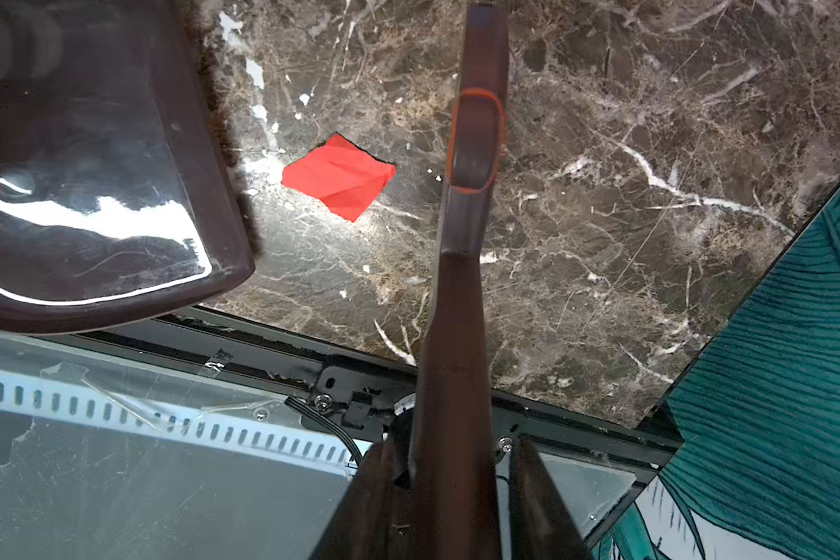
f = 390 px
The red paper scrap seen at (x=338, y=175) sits 25.5 centimeters from the camera.
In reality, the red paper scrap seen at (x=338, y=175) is 5.1 centimeters wide.
